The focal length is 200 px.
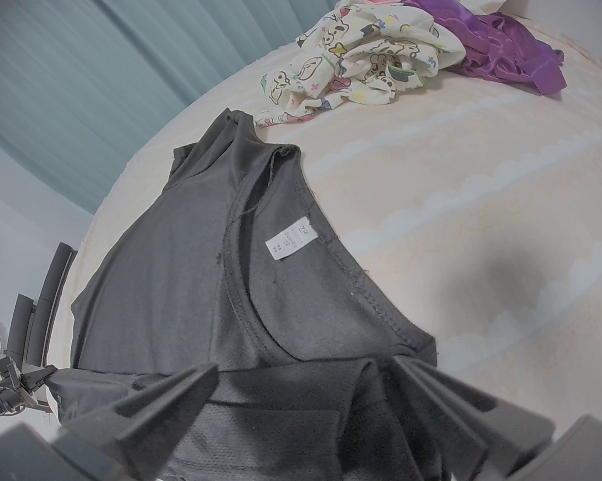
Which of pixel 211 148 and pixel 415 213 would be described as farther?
pixel 211 148

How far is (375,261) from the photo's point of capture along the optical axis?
4.24 inches

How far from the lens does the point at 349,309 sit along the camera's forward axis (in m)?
0.098

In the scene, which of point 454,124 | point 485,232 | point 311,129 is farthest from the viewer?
point 311,129

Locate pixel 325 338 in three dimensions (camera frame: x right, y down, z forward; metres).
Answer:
(0.013, 0.049, 0.095)

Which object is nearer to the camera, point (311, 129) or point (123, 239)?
point (311, 129)

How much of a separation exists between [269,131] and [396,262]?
0.223 m

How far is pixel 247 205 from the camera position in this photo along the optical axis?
6.05 inches

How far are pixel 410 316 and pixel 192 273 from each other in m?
0.163

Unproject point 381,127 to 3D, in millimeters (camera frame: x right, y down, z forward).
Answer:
(70, -100, 161)

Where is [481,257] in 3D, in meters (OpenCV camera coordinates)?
(0.092, 0.007, 0.083)

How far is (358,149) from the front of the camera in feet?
0.514

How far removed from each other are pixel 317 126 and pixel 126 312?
30.0 cm

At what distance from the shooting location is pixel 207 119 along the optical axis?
0.454m

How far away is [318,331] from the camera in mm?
98

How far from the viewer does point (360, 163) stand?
0.487 ft

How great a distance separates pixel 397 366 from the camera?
0.073 meters

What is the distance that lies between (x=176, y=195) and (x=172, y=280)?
14.4 cm

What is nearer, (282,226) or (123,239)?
(282,226)

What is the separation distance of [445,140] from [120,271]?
0.419 metres

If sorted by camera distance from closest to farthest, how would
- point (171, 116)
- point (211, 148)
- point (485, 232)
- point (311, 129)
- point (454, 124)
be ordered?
1. point (485, 232)
2. point (454, 124)
3. point (311, 129)
4. point (211, 148)
5. point (171, 116)

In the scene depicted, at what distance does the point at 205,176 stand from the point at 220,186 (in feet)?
0.177

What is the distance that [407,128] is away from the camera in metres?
0.149
